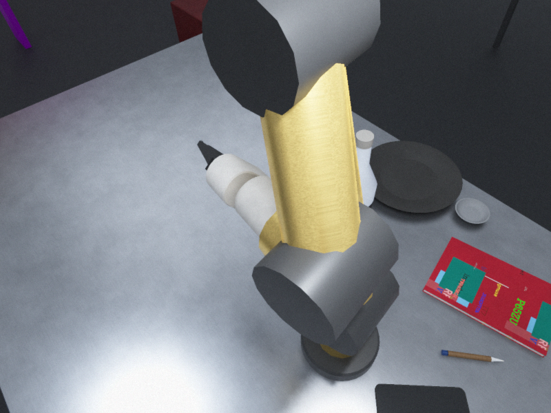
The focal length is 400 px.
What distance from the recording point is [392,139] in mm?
1094

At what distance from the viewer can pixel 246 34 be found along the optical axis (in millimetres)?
307

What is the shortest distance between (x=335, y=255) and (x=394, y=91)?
2441 millimetres

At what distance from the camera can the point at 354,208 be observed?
380mm

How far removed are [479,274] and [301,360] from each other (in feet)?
1.332

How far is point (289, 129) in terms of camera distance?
1.122 feet

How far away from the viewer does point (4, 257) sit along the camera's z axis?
2.931ft

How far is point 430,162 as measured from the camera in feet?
3.350

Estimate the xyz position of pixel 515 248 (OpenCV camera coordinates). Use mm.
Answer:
(522, 92, 859)

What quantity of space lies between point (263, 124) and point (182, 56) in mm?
1184

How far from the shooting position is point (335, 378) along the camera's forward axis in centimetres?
68.6

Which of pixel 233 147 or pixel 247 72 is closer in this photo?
pixel 247 72

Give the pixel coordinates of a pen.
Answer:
[469,356]

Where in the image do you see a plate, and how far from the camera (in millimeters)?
[414, 177], 996 millimeters

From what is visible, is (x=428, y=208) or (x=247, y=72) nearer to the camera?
(x=247, y=72)

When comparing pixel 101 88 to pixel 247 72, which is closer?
pixel 247 72

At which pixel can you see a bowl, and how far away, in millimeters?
(472,210), 923 millimeters

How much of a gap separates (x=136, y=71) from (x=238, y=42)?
3.876 ft

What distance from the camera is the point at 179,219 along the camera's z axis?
94.4 centimetres

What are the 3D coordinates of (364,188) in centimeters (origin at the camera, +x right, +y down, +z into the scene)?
(16.1, -3.2, 71.6)
